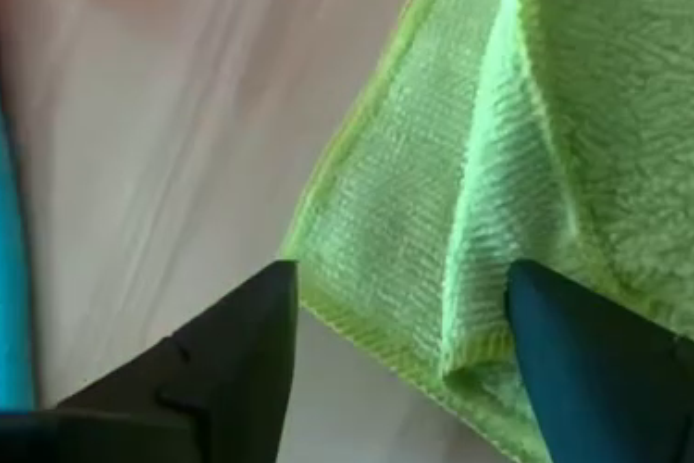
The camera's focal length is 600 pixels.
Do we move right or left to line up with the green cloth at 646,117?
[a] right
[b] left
a
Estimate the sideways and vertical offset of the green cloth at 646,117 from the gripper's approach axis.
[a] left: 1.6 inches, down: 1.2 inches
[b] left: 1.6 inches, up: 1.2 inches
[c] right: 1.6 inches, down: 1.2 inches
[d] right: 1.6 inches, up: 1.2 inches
d
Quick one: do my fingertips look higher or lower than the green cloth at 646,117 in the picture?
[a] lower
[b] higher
a
